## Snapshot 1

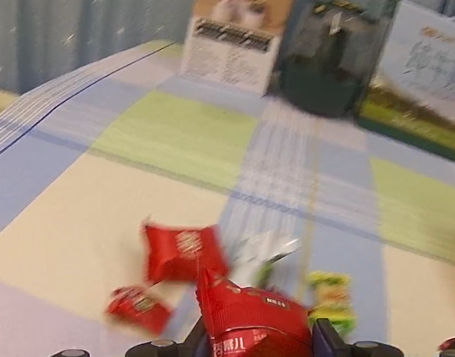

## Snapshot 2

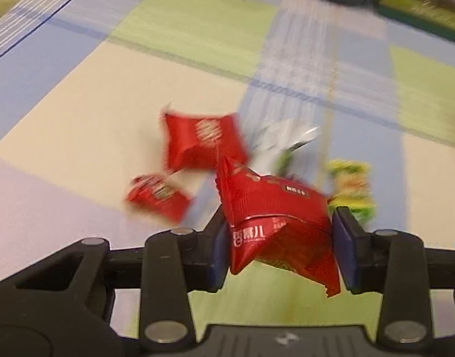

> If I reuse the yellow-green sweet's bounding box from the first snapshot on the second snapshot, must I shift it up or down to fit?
Up.
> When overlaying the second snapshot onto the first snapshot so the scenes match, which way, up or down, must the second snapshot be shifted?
Down.
